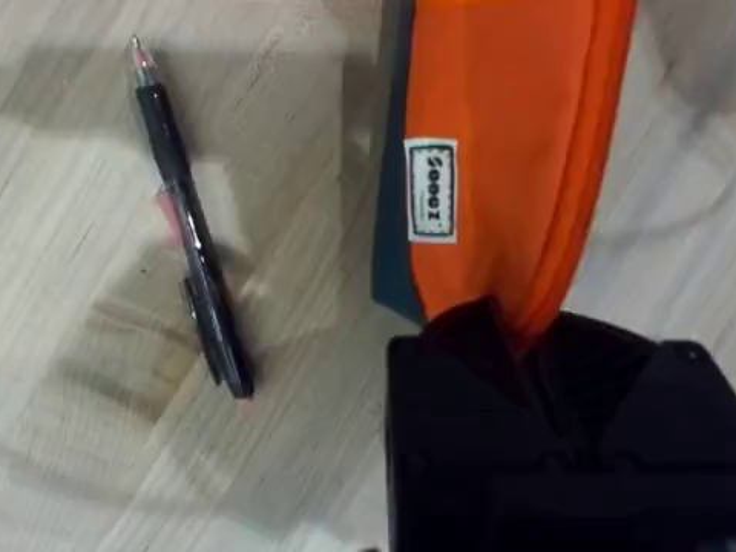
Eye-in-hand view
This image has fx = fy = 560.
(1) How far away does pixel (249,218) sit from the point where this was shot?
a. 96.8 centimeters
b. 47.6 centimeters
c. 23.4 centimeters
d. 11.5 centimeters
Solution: c. 23.4 centimeters
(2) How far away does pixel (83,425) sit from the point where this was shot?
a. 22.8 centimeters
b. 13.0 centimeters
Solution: a. 22.8 centimeters
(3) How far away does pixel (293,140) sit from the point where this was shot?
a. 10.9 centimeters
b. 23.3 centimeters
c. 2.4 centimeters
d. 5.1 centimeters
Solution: b. 23.3 centimeters
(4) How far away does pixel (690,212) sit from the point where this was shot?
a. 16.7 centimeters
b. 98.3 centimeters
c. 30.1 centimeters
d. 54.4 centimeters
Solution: c. 30.1 centimeters
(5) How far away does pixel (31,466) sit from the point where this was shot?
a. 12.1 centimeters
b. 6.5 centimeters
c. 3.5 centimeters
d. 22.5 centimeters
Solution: d. 22.5 centimeters
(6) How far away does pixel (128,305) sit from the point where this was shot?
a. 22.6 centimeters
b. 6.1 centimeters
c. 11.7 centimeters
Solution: a. 22.6 centimeters
